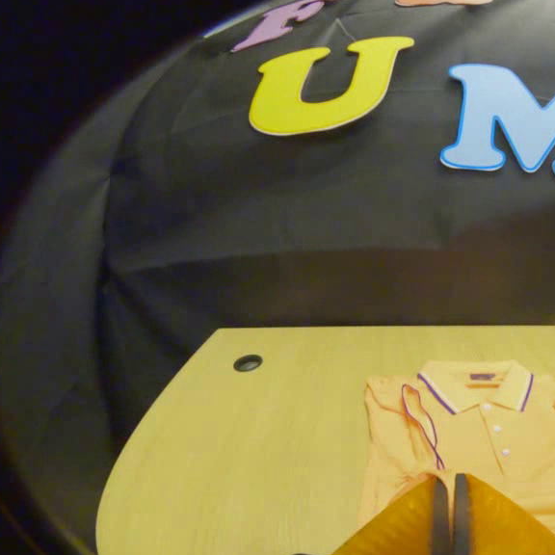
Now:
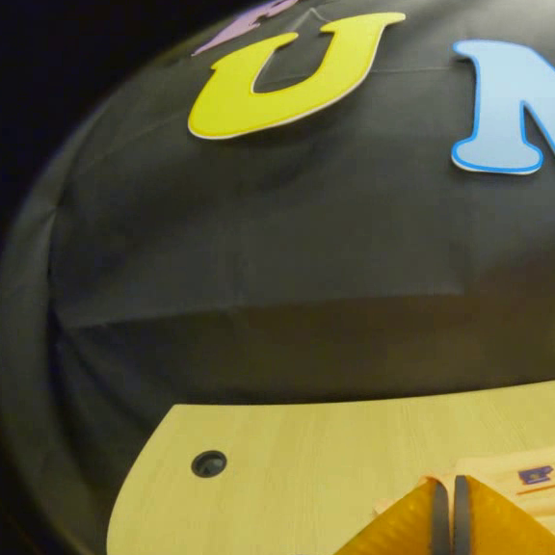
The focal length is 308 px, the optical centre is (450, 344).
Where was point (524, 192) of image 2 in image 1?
[492, 181]
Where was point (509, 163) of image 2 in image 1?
[480, 162]
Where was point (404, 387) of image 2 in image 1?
[396, 317]
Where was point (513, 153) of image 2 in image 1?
[483, 155]
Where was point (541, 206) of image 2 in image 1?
[503, 192]
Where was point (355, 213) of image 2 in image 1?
[372, 194]
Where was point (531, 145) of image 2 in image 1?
[497, 149]
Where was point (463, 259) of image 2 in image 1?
[444, 228]
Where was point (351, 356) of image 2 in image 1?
[361, 290]
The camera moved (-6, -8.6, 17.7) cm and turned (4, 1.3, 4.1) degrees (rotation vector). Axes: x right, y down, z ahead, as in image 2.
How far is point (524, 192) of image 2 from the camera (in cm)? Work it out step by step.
Same point in image 1: (492, 181)
Lens distortion: too large to triangulate
Depth ≈ 37.1 cm
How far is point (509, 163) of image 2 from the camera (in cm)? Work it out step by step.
Same point in image 1: (480, 162)
Lens distortion: too large to triangulate
Depth ≈ 34.6 cm
